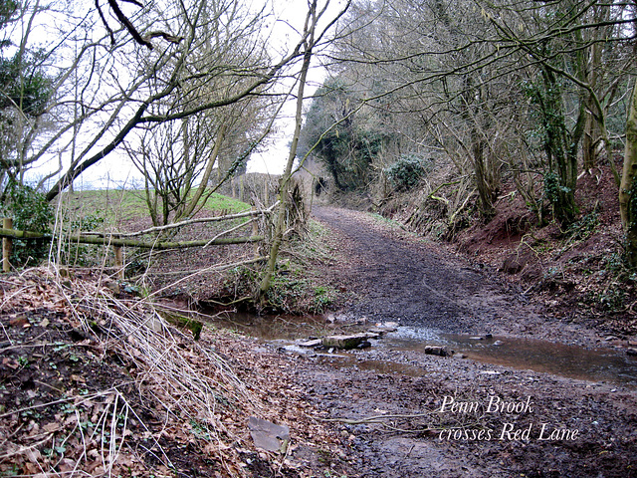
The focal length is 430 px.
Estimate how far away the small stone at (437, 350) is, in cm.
627.7
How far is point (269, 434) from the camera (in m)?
3.189
